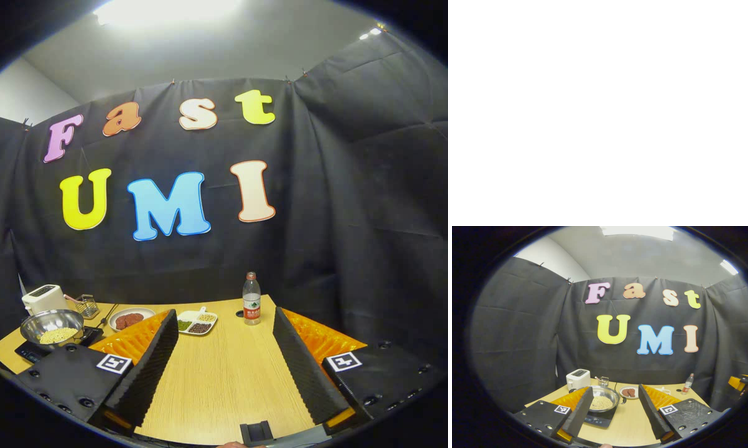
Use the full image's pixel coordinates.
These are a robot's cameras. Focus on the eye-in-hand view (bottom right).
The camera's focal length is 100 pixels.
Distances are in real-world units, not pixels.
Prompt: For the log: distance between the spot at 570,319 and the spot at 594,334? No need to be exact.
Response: 0.35 metres.

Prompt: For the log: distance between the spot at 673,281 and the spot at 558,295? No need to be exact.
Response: 1.51 metres.

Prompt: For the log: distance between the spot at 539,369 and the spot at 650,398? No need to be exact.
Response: 1.20 metres.

